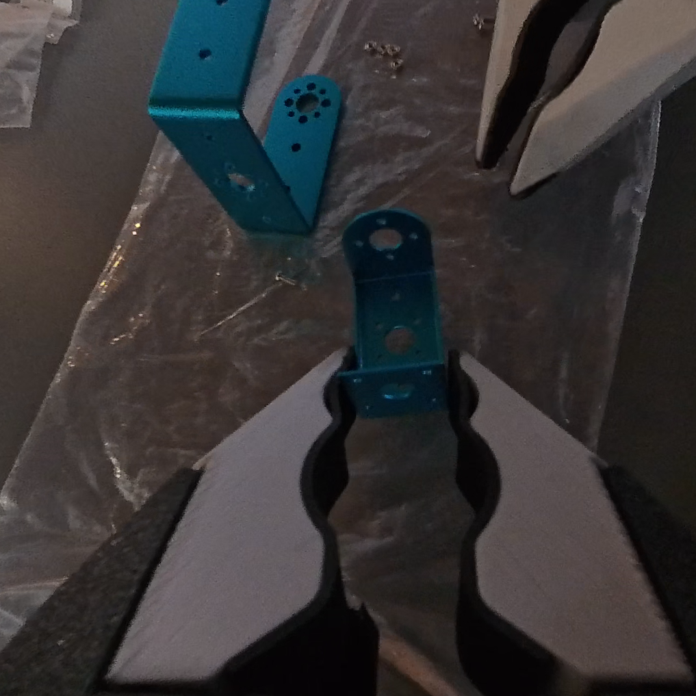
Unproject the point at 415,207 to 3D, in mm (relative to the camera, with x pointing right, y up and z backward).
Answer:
(24, 45, -188)

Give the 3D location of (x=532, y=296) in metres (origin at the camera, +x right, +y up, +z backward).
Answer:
(0.057, 0.015, -0.165)

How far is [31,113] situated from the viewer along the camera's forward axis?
249mm

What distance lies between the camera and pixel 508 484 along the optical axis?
8.6 centimetres

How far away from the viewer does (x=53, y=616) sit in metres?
0.070

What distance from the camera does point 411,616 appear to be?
0.461 feet

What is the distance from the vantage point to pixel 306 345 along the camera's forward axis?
17.9 cm

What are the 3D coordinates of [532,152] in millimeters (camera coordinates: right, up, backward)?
(54, 54, -158)

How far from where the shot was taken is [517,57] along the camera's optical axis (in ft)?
0.498

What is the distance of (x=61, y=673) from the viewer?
2.49 inches

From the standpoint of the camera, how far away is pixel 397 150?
19.8 cm

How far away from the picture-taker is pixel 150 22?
0.253 meters
